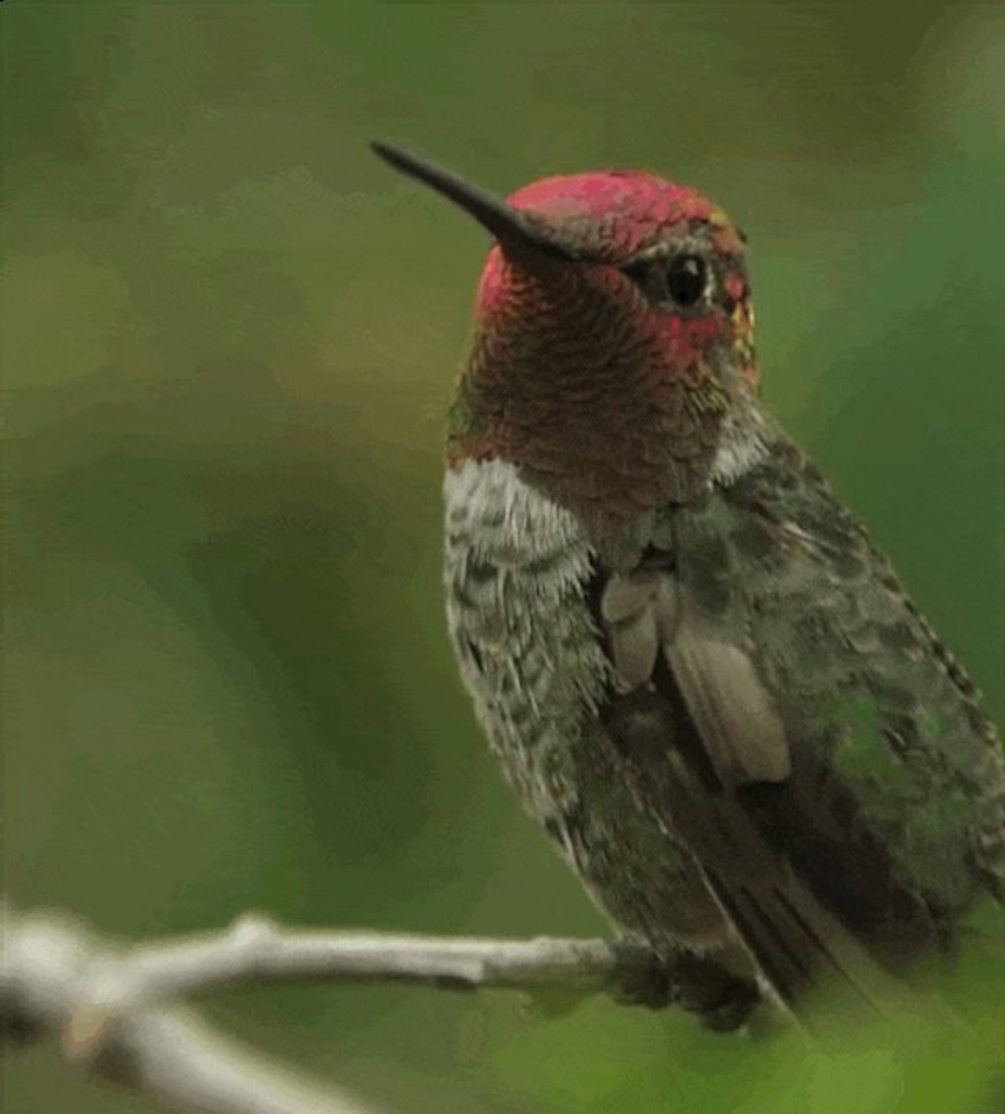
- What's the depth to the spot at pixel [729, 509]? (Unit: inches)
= 7.9
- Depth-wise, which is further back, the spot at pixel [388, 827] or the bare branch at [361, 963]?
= spot at pixel [388, 827]
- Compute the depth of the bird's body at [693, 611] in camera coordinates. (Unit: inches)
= 7.7
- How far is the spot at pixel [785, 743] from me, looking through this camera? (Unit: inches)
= 7.6
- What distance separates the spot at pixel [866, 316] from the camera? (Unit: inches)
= 8.4
